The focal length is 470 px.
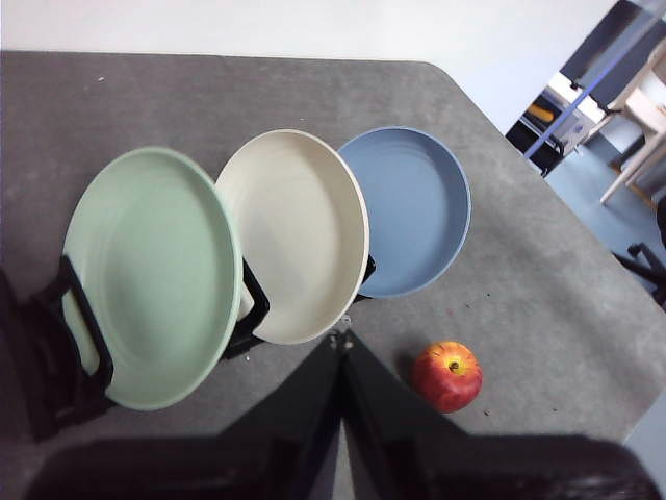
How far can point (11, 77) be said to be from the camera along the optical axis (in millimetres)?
575

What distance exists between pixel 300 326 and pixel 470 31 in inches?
35.42

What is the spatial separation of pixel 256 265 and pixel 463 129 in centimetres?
62.7

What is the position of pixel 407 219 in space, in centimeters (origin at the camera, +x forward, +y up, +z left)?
(55.0, 3.7, -7.8)

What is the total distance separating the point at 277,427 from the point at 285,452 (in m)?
0.017

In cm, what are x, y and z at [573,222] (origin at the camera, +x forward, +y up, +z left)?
(90.6, 5.4, -44.5)

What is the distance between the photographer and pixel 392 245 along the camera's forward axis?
21.79 inches

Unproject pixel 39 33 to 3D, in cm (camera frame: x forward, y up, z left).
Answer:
(60.4, 27.7, 38.6)

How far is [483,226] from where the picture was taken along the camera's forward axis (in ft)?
2.564

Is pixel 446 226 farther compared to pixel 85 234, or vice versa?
pixel 446 226

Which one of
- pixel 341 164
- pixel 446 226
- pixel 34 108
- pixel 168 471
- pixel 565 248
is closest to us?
pixel 168 471

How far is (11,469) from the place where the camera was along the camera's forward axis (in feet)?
1.161

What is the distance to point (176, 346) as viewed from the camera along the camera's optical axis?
0.381 metres

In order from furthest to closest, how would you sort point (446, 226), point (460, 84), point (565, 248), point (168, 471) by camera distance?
1. point (460, 84)
2. point (565, 248)
3. point (446, 226)
4. point (168, 471)

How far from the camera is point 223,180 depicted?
0.483 meters

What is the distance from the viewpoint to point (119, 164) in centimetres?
38.6

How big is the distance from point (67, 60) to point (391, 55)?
2.032 ft

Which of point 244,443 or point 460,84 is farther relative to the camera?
point 460,84

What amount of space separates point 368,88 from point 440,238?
0.480 metres

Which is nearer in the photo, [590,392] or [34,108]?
[34,108]

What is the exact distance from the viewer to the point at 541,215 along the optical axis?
0.876 metres

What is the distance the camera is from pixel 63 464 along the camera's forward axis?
54 mm

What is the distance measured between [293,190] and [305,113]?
348 millimetres

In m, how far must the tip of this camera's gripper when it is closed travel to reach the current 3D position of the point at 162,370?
0.294

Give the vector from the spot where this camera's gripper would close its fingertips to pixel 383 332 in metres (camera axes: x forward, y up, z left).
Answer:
(0.440, -0.073, -0.052)

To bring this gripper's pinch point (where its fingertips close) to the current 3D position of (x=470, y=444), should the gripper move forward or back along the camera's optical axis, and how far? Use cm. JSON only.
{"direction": "back", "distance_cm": 7.6}

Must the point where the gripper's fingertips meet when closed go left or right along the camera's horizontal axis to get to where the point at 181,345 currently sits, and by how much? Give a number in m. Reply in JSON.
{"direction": "left", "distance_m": 0.126}
